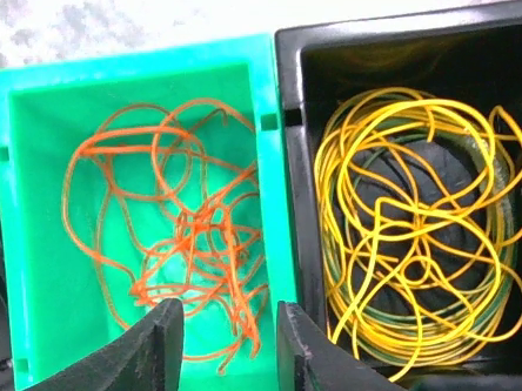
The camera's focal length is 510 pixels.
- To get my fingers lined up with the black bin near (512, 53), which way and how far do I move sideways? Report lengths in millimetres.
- Right: 111 mm
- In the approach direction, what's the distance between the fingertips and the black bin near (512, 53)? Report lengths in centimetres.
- Approx. 11.0 cm
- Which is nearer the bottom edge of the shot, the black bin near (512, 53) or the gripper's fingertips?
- The gripper's fingertips
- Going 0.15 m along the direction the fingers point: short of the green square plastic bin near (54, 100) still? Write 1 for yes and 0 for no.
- 0
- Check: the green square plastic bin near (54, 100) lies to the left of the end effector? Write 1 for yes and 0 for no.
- 1
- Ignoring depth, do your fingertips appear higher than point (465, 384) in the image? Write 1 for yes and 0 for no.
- 1
